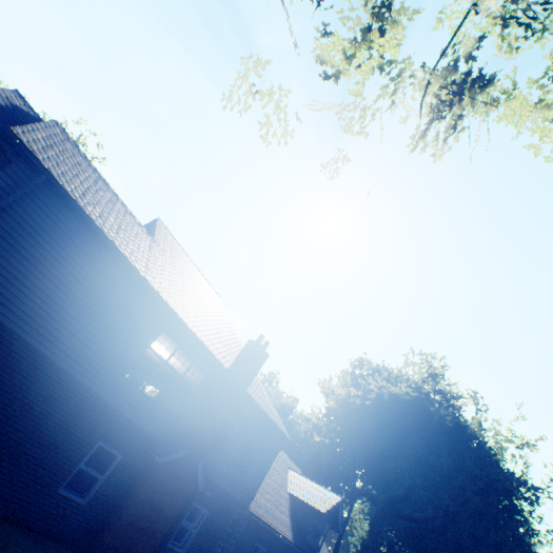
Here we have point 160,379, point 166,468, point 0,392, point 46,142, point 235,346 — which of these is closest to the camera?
point 0,392

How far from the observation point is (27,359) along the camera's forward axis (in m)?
8.68

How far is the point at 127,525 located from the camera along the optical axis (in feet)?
32.9

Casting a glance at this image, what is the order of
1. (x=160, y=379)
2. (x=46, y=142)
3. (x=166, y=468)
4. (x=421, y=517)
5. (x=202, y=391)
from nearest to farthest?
1. (x=46, y=142)
2. (x=166, y=468)
3. (x=202, y=391)
4. (x=160, y=379)
5. (x=421, y=517)

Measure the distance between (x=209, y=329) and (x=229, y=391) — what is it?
2.72m

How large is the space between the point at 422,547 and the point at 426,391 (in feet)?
66.2

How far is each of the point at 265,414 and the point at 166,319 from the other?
21.5 feet

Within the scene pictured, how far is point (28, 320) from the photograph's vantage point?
870 centimetres

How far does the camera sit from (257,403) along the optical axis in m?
14.7

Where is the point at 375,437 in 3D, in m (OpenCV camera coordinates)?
(12.87, 21.17, 43.25)

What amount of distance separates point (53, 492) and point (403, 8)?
13.0m

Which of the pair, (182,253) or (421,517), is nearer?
(182,253)

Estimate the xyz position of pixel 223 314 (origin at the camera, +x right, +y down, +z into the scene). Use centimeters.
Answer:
(-289, 212, 1818)

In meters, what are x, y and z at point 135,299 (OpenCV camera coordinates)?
(-4.59, 0.79, 10.81)

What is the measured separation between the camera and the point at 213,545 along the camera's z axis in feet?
43.4

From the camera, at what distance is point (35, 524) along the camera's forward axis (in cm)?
876

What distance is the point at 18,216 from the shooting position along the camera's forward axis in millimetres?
8558

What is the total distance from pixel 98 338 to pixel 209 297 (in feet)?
24.7

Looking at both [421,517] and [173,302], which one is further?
[421,517]

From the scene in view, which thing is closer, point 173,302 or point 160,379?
point 173,302

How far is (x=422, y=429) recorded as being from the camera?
124 feet

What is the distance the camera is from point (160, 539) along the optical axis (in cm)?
1086

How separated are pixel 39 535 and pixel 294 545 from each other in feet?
43.2
